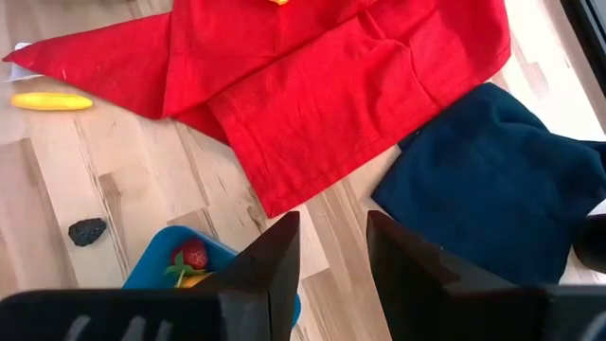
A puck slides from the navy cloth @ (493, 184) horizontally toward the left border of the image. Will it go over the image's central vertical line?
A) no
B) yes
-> B
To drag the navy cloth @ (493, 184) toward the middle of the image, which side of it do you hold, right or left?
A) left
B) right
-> A
